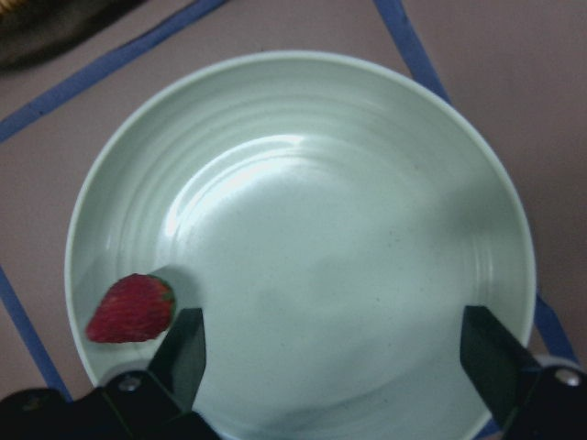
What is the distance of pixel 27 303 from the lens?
227 millimetres

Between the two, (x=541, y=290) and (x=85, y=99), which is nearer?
(x=541, y=290)

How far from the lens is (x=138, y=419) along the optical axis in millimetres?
89

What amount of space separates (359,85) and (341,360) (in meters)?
0.123

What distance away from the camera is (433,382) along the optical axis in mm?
188

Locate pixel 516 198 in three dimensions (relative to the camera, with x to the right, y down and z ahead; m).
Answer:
(0.081, -0.007, 0.161)

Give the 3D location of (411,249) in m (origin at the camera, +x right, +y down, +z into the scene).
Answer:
(0.049, 0.014, 0.190)

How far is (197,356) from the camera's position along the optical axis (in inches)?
5.38

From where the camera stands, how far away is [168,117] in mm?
184

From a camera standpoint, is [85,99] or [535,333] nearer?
[535,333]

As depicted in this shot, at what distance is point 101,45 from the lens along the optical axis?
206 millimetres

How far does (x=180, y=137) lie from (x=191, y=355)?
0.100 meters

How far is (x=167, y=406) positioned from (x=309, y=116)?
0.130 m

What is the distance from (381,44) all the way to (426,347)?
5.33 inches

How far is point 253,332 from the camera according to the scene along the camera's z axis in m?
0.204

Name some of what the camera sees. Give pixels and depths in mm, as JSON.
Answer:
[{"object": "plate", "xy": [303, 137], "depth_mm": 190}]

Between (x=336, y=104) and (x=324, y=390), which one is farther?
(x=324, y=390)

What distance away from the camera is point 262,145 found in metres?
0.193
